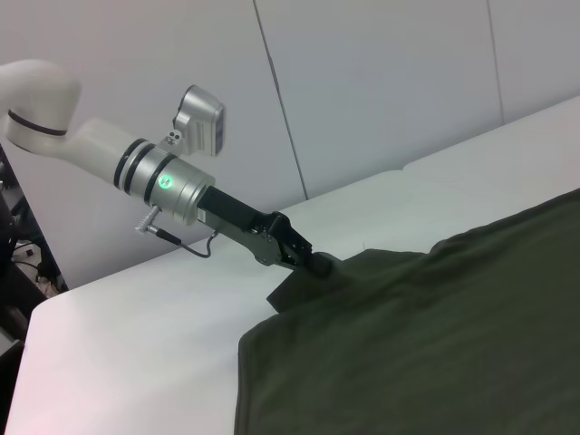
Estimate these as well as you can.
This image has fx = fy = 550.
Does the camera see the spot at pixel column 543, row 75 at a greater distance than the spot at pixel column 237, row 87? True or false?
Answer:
True
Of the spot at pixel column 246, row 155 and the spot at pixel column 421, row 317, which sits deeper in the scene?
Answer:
The spot at pixel column 246, row 155
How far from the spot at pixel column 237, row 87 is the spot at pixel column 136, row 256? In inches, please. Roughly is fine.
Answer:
Approx. 13 inches
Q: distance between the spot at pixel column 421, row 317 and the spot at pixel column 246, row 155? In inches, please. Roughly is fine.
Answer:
Approx. 19 inches
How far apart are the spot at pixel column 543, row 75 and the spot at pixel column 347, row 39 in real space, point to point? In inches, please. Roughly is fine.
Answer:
Approx. 16 inches
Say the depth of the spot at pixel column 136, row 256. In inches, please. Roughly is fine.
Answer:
Approx. 36 inches
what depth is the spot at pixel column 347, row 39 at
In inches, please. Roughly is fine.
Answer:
Approx. 36 inches
